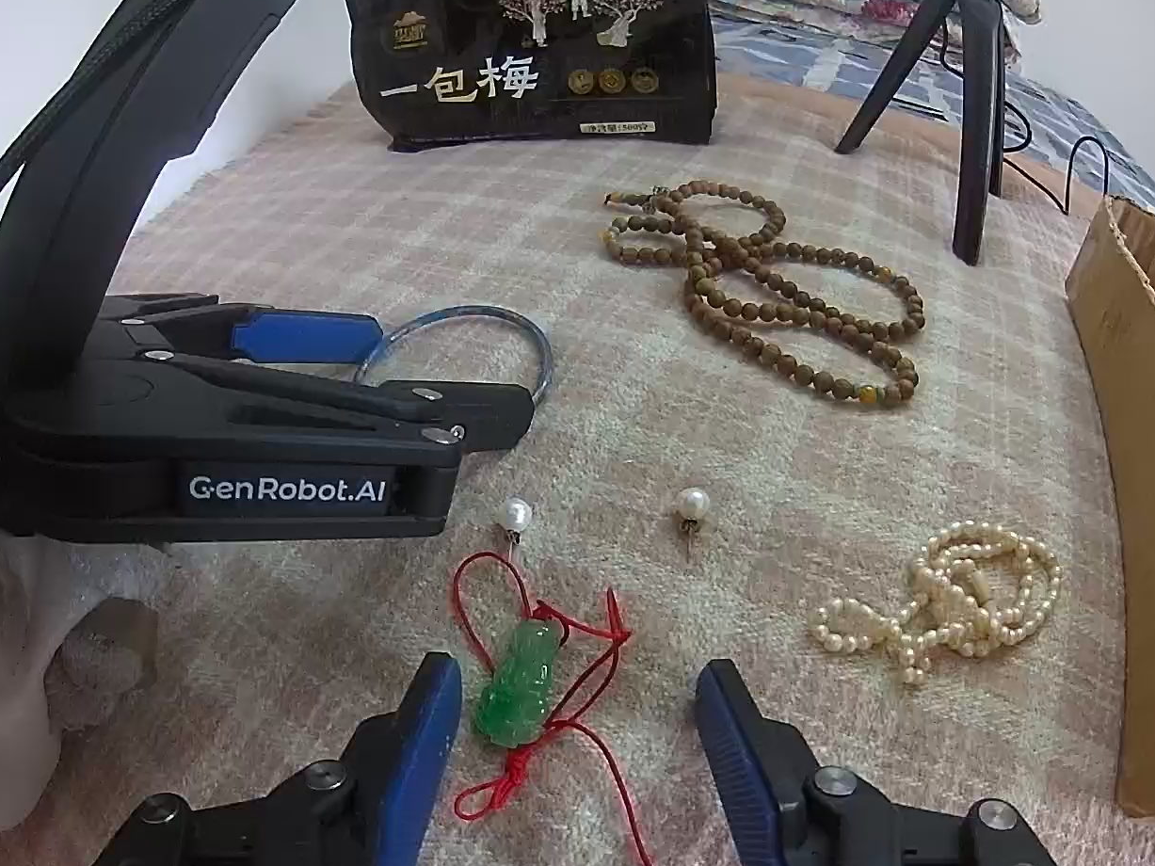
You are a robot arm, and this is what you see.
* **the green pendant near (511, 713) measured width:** 14 mm
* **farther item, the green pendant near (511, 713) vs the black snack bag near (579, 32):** The black snack bag
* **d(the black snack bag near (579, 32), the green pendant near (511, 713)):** 356 mm
